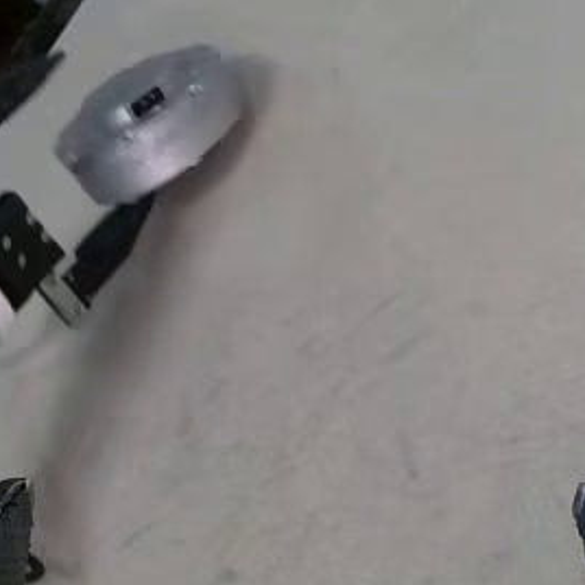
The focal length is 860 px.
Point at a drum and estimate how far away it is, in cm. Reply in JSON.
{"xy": [151, 118], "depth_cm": 39.0}
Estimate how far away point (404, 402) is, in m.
0.264
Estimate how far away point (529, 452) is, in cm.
22.2
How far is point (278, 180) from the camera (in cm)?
37.5
